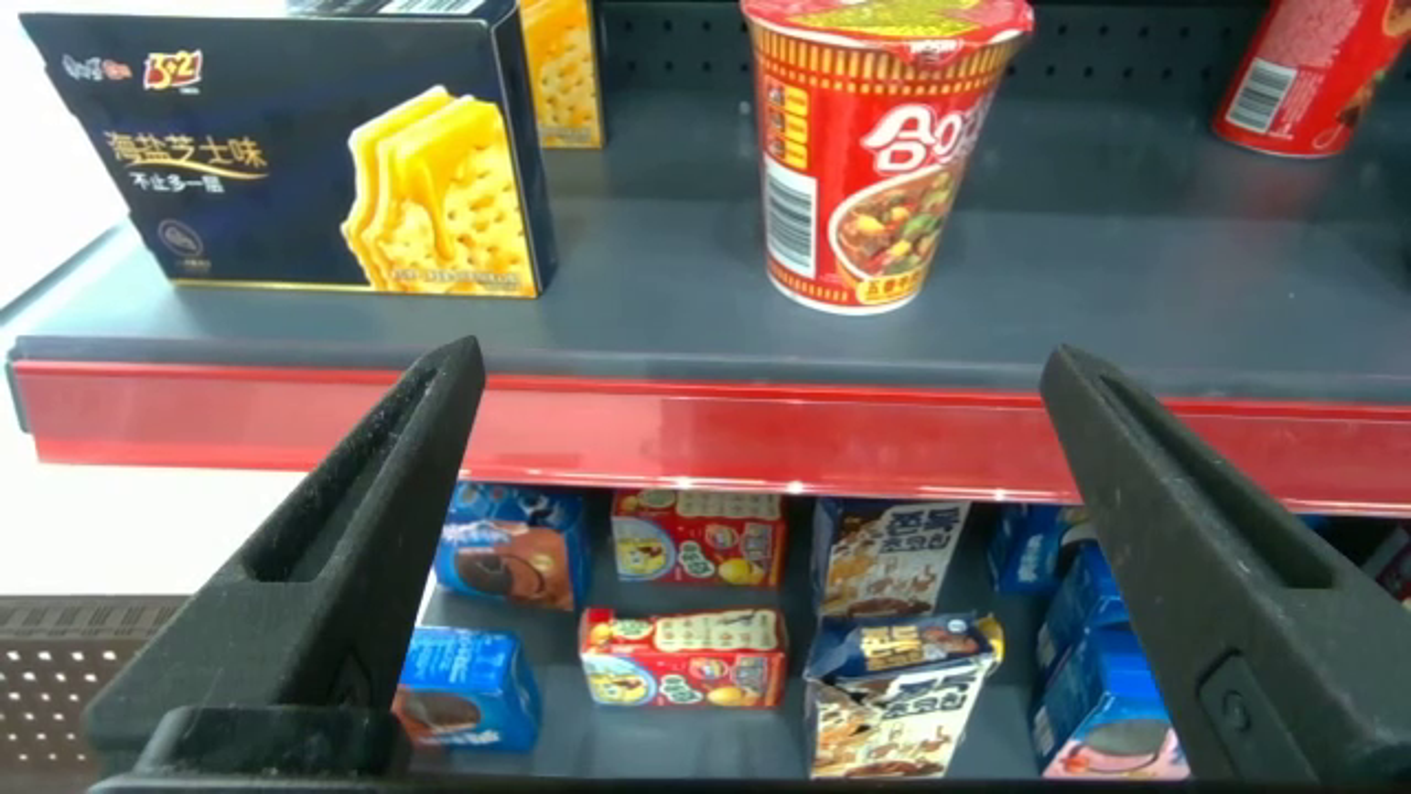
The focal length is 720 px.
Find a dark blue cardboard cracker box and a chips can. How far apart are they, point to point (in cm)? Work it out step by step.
Dark blue cardboard cracker box: pixel (300, 131), depth ≈ 22.8 cm
Chips can: pixel (1330, 43), depth ≈ 33.4 cm
Offset in the image plane ≈ 43.2 cm
Depth offset = 33.4 − 22.8 = 10.6 cm
Total distance = √(offset in the image plane² + depth offset²) = √(43.2² + 10.6²) = 44.5 cm
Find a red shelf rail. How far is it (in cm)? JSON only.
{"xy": [569, 431], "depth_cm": 23.8}
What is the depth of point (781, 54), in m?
0.20
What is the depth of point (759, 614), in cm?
49.4
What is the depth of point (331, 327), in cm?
25.0
